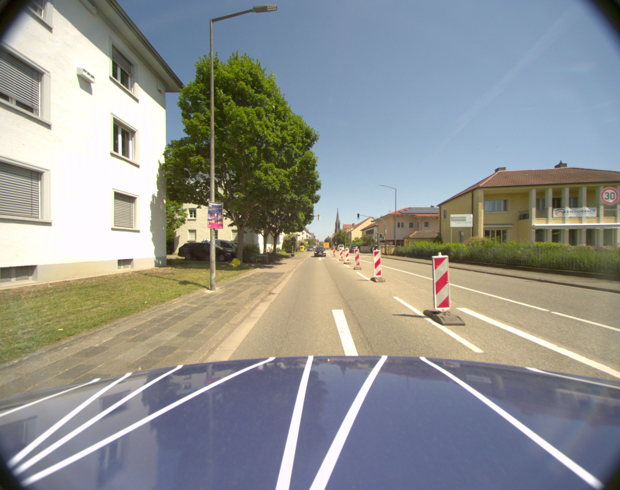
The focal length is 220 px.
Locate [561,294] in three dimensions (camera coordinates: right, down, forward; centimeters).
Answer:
(772, 146, 671)

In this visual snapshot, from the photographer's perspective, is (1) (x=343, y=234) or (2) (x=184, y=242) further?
(1) (x=343, y=234)

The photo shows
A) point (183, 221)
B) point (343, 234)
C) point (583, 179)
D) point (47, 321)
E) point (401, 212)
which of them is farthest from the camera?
point (343, 234)

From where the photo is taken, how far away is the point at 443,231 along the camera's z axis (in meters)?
28.5

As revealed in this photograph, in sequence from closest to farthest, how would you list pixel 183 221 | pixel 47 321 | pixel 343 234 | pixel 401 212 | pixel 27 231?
pixel 47 321 → pixel 27 231 → pixel 183 221 → pixel 401 212 → pixel 343 234

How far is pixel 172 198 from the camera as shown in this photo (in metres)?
14.5

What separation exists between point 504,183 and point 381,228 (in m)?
24.5

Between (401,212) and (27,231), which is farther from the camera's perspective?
(401,212)

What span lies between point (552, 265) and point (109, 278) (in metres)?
19.2

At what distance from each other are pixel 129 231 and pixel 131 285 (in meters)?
3.47

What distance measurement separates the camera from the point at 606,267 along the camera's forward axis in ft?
27.3

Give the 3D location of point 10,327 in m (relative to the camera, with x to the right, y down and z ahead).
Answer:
(-5.11, 1.37, 3.70)

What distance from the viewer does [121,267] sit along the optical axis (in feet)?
31.0

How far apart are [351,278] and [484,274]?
6905 millimetres

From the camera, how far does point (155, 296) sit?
6293 mm

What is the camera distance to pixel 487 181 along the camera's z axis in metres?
21.5

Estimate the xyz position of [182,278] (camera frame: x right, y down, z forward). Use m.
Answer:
(-5.47, 1.31, 9.23)

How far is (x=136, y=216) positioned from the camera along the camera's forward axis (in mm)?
9986

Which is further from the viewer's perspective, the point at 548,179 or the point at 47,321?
the point at 548,179

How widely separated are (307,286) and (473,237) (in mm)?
18519

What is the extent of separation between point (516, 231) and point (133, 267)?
30.6 metres

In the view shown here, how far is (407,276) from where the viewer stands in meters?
11.0

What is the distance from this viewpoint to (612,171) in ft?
68.1
